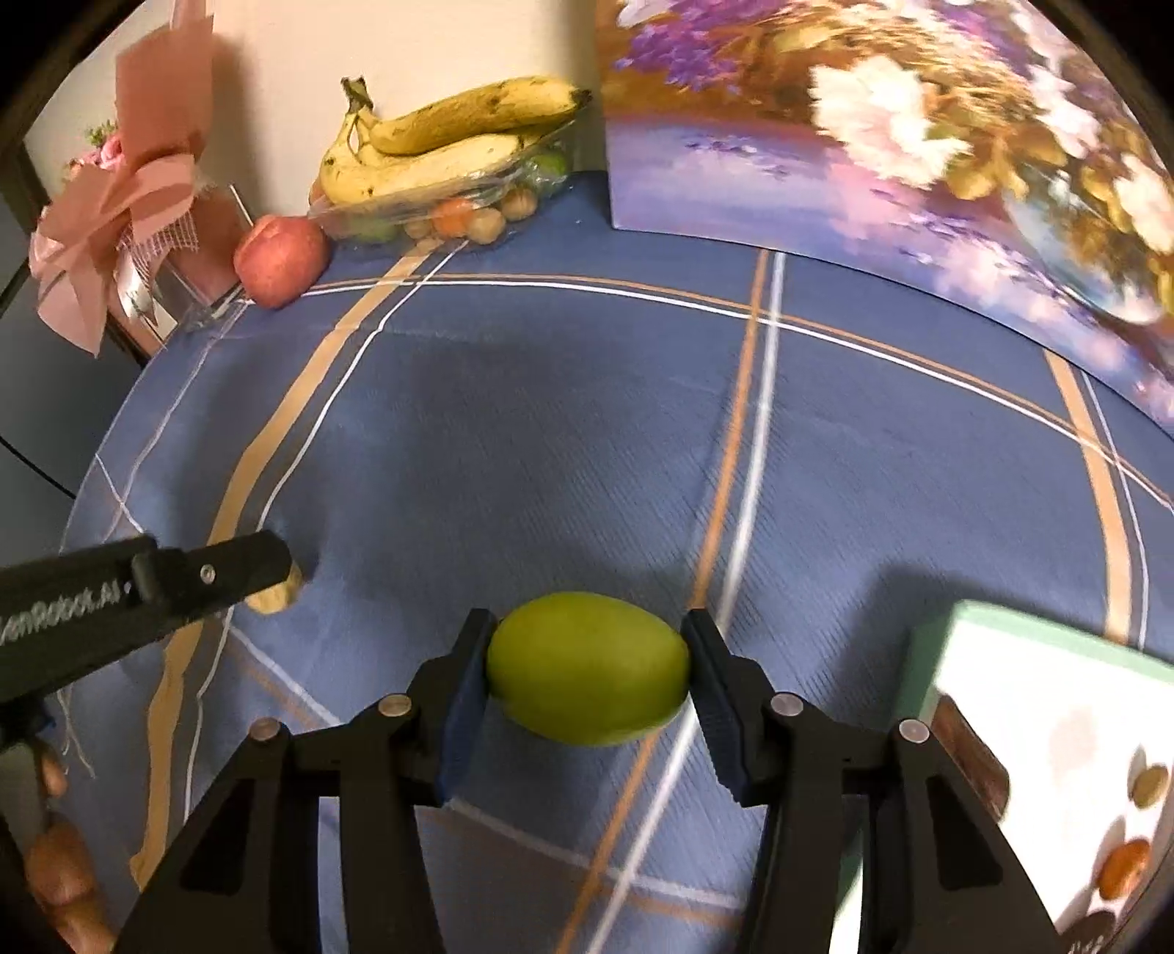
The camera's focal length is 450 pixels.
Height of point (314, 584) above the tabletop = 0.0 cm
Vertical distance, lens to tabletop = 13.8 cm
